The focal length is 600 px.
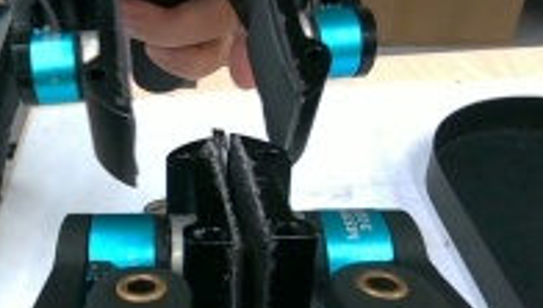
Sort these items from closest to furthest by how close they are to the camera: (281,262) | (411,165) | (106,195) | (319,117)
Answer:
(281,262) → (106,195) → (411,165) → (319,117)

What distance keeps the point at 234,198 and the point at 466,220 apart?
29.7cm

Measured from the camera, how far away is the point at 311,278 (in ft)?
0.280

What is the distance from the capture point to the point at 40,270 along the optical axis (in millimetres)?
363

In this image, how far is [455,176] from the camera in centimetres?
44.6

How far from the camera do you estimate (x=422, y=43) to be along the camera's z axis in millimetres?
2067

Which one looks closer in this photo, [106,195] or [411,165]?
[106,195]

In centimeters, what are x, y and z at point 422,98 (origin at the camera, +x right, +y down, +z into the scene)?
(12.2, -4.6, 53.2)

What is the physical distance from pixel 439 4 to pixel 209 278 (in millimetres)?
2025

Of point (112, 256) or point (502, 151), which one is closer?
point (112, 256)

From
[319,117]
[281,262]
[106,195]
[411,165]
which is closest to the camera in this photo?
[281,262]

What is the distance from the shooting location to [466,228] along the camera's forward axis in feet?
1.217

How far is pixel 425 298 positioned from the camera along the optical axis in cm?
7.1

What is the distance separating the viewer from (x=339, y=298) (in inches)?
2.82

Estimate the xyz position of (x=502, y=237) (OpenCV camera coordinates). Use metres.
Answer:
(0.139, 0.052, 0.400)

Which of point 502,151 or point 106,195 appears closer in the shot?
point 106,195

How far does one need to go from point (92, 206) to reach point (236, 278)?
351 mm

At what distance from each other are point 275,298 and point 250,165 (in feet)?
0.078

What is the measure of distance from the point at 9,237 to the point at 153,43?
0.233 m

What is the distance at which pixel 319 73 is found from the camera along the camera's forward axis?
0.139m

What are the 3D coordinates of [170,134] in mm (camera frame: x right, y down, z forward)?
(-83, -16, 487)

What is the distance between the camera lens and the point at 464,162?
45.8 centimetres

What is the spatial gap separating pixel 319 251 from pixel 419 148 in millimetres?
399
